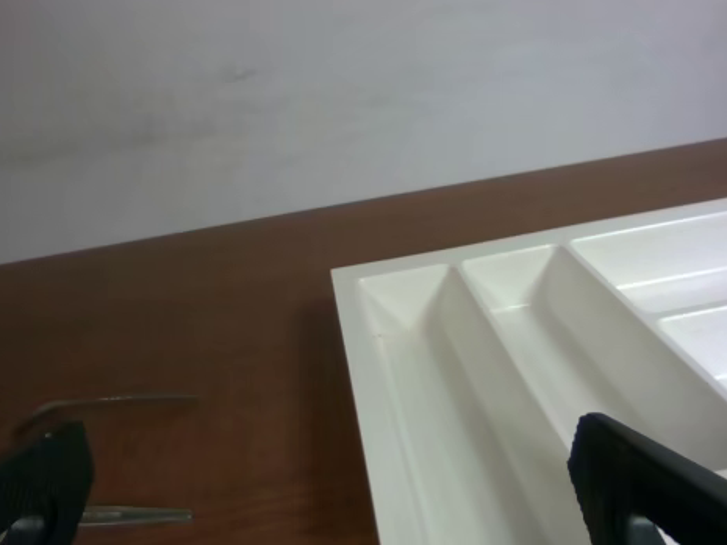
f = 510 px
What's the lateral misalignment of the tray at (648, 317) relative to the jaws? 7.5 in right
How much approach distance remains between the fingertips and the tray? 7.6 in
